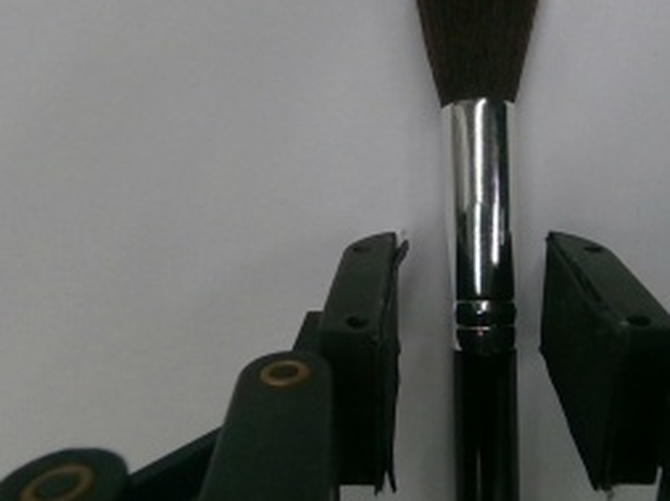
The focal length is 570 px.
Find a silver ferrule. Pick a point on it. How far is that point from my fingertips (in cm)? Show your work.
Where the fingertips would meet: at (461, 285), depth ≈ 11.4 cm
Silver ferrule: at (476, 119), depth ≈ 9.3 cm
Ahead = object depth − fingertip depth = 9.3 − 11.4 = -2.1 cm
Right of the fingertips ≈ 0.1 cm
Down from the fingertips ≈ -2.8 cm
Distance = √(ahead² + right² + down²) = √((-2.1)² + 0.1² + (-2.8)²) = 3.5 cm
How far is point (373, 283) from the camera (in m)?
0.081
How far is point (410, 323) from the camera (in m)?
0.115
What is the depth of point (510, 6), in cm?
9.3
